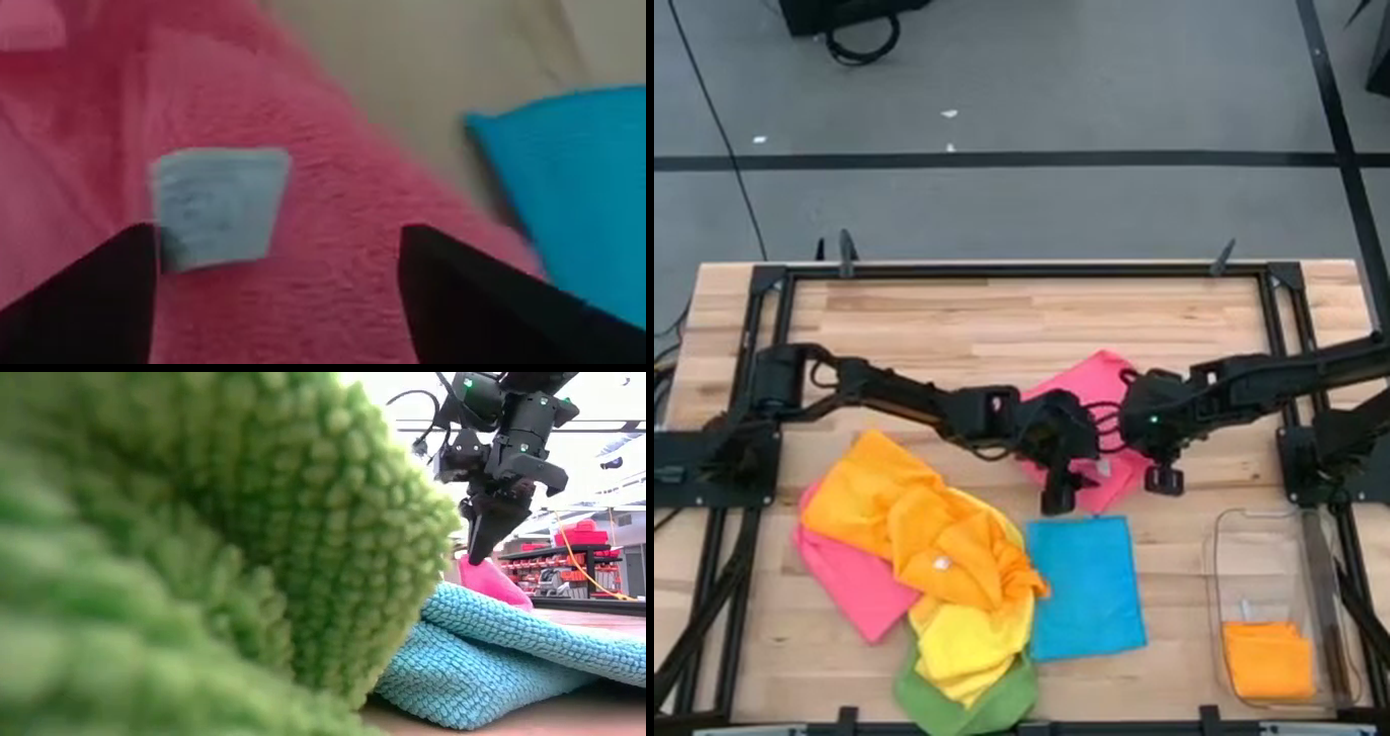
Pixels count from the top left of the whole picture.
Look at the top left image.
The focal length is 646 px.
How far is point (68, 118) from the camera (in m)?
0.152
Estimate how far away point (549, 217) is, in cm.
15.0
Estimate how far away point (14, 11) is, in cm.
16.3
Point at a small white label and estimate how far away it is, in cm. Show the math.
Position in the image: (219, 203)
Edge pixels: (153, 210), (277, 210)
Size in pixels = 277 - 153 = 124 px
Real size ≈ 2.4 cm
Depth = focal length * real size / size in pixels = 646 * 2.4 / 124 = 12.5 cm
